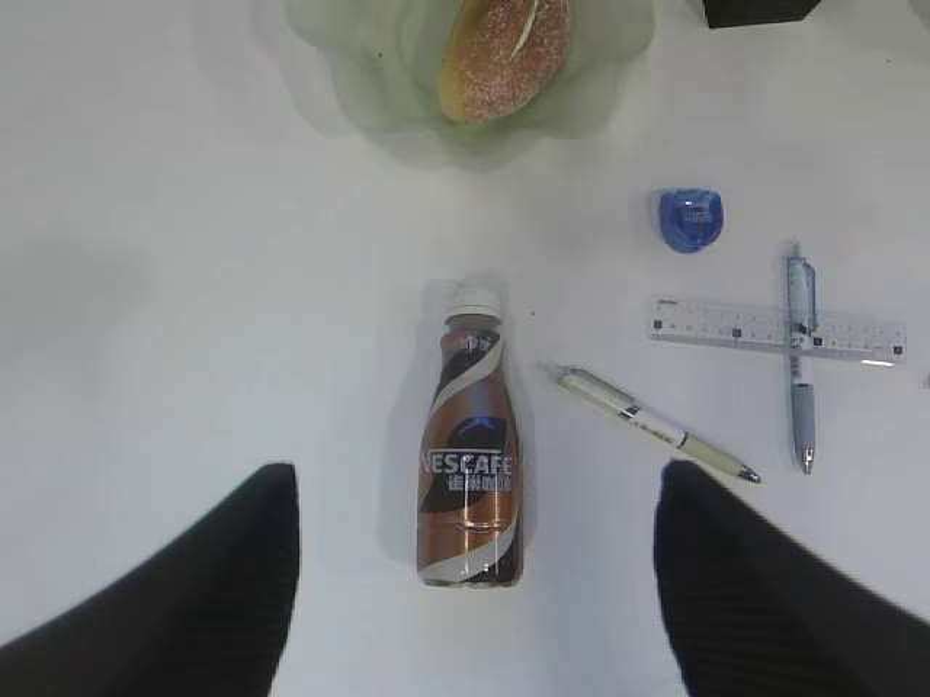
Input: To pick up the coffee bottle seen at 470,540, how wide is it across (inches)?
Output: Looks like 2.0 in.
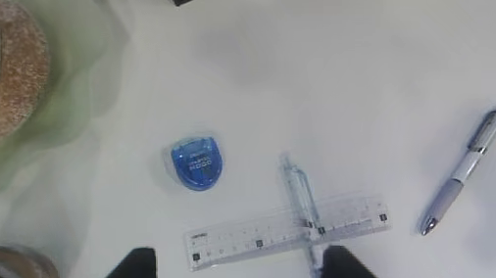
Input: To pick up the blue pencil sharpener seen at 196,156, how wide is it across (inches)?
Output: Looks like 1.4 in.
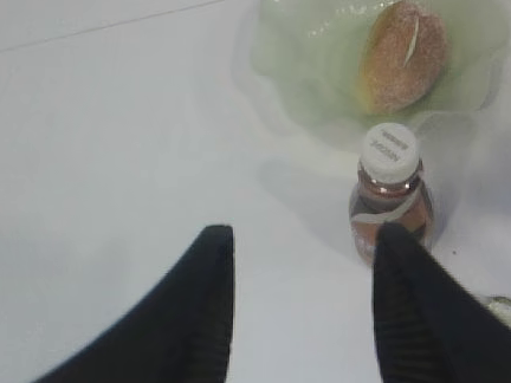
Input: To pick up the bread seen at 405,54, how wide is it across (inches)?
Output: Looks like 2.6 in.
